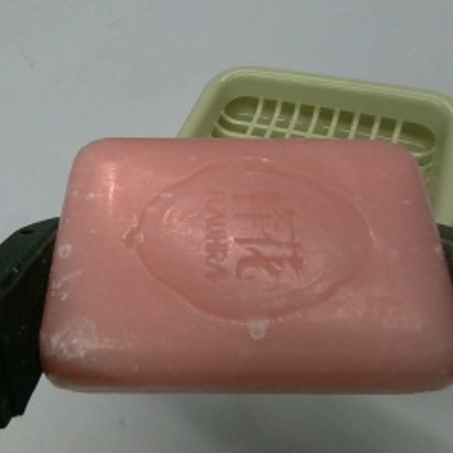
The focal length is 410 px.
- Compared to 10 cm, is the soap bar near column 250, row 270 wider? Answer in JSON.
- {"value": false}
